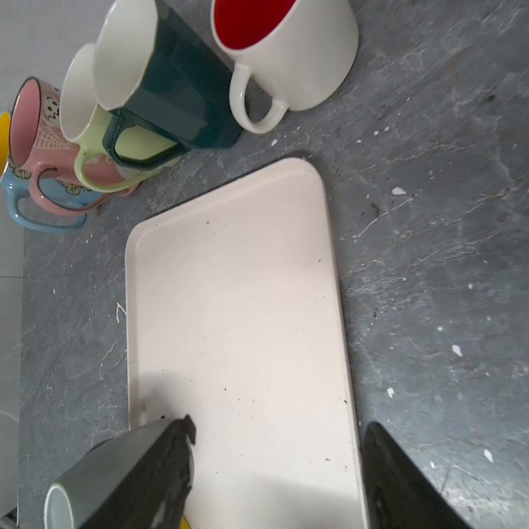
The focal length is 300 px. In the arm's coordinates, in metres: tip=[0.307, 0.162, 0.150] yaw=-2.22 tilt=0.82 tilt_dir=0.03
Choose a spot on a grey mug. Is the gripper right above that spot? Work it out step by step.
Grey mug: at (100, 476)
Going straight down, the gripper lands at: (381, 364)
Error right in the picture ≈ -0.211 m
Error up in the picture ≈ -0.091 m
Picture right, in the arm's axes = (cos(yaw), sin(yaw)) = (cos(-2.22), sin(-2.22)) = (-0.605, -0.797)
Picture up, in the arm's axes = (-sin(yaw), cos(yaw)) = (0.797, -0.605)
Move = error right × picture right + error up × picture up = -0.211 × (-0.605, -0.797) + (-0.091) × (0.797, -0.605) = (0.055, 0.223) m
Goal = tip + move = (0.307, 0.162) + (0.055, 0.223) = (0.362, 0.385) m
Distance to move = √(0.055² + 0.223²) = 0.230 m
Lined up (within 0.02 m)? 0.230 ≥ 0.02, so no
